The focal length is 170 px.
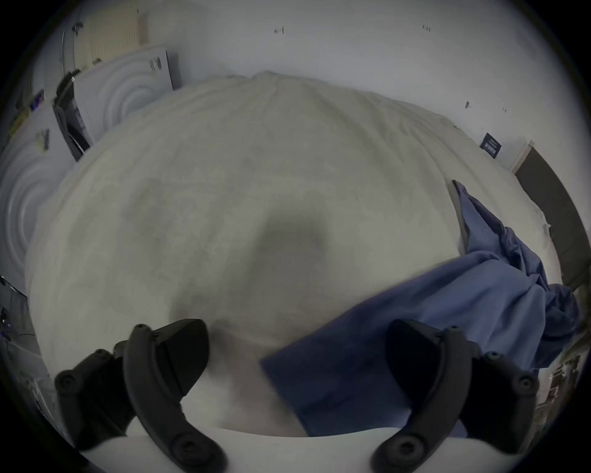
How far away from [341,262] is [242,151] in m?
0.151

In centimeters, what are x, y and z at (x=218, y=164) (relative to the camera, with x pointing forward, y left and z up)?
(15.7, 7.9, 7.4)

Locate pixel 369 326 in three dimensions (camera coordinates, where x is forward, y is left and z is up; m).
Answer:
(0.085, -0.042, -0.051)

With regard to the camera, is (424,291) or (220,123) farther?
(220,123)

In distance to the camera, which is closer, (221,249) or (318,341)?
(318,341)

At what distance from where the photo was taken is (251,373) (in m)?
0.077

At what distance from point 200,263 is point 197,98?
0.497 meters

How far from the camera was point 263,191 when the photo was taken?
5.49 inches

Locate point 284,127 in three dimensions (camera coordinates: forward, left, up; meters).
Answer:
(0.204, 0.015, 0.146)

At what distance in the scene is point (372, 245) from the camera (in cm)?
12.0

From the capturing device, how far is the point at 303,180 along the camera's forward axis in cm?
14.8

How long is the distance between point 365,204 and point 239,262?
0.109 m

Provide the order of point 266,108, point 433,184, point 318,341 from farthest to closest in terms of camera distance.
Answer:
point 266,108 → point 433,184 → point 318,341

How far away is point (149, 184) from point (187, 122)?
0.547 ft

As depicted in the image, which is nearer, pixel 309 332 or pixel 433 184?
pixel 309 332

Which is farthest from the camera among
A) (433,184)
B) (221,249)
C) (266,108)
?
(266,108)

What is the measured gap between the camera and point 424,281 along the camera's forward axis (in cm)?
10.0

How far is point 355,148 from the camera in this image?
0.614 feet

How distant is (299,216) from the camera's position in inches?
5.07

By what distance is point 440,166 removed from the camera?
0.643 feet

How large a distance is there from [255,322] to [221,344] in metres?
0.025

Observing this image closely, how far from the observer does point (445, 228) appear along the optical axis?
0.135 m

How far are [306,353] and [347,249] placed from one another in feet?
0.234
